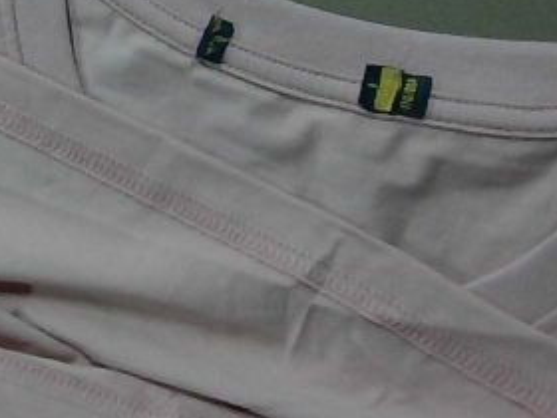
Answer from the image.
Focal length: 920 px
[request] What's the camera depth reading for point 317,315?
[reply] Roughly 0.257 m
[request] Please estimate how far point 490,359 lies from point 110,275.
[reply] Roughly 0.105 m
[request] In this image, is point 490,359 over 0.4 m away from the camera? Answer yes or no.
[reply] No
